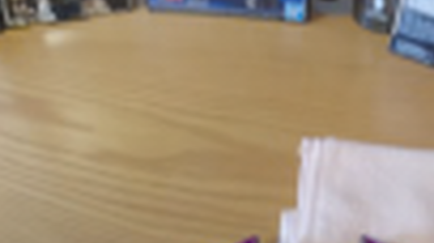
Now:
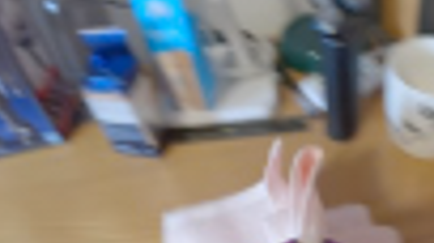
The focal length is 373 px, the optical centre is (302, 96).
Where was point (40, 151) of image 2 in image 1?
[261, 21]
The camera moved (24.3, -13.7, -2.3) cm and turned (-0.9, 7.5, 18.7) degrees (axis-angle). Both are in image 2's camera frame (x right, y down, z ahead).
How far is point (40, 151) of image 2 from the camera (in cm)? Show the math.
Match in image 1: (261, 21)
Lens distortion: too large to triangulate
Depth ≈ 41.7 cm
